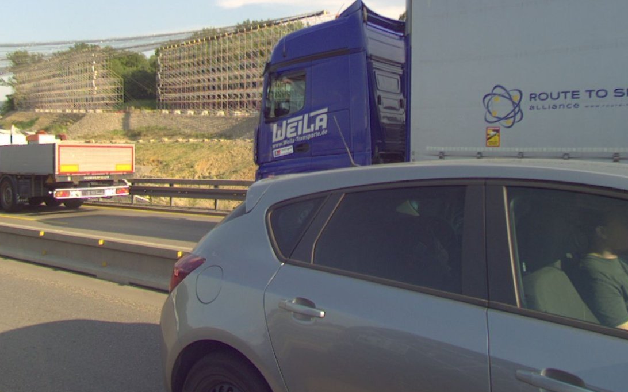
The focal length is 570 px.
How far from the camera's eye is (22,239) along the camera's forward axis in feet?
27.4

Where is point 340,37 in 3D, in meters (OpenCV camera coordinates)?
(0.41, -2.41, 8.90)

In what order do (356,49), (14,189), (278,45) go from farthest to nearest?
(14,189)
(278,45)
(356,49)

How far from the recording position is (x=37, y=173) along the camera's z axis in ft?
49.6

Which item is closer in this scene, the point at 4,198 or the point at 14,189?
the point at 4,198

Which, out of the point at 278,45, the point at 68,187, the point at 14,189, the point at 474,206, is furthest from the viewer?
the point at 68,187

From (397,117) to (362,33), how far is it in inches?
69.9

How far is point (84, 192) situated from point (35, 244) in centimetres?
774

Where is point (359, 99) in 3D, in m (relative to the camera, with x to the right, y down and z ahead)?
(0.69, -1.43, 8.72)

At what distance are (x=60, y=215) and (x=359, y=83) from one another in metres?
10.8

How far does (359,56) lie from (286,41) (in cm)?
155

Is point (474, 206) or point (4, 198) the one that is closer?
point (474, 206)

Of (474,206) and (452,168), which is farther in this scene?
(452,168)

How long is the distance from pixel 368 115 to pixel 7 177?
12.6m

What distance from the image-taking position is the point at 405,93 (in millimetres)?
8570

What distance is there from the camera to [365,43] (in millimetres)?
8599

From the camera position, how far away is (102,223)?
13.6 meters

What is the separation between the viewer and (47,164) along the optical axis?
14879mm

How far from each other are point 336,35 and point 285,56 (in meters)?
1.03

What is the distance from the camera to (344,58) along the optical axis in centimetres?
888

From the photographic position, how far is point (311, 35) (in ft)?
30.3

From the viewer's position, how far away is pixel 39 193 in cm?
1596

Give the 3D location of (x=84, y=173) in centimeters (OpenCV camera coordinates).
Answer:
(-634, -61, 1534)
